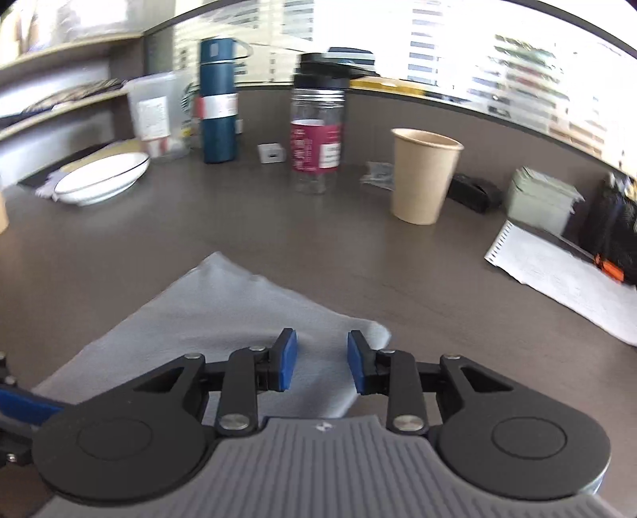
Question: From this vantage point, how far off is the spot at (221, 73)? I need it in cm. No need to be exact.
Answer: The estimated depth of the spot at (221, 73) from the camera is 39 cm.

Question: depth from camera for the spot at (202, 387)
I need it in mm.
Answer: From the viewpoint of this photo, the spot at (202, 387) is 82 mm away.

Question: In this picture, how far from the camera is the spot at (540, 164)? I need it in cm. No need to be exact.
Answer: In camera coordinates, the spot at (540, 164) has a depth of 34 cm.

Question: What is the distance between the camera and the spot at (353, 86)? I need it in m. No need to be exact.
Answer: The camera is separated from the spot at (353, 86) by 0.43 m.

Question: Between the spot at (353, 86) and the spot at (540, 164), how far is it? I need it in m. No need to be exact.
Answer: The real-world distance between the spot at (540, 164) and the spot at (353, 86) is approximately 0.33 m.

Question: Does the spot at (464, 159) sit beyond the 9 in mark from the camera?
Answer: yes

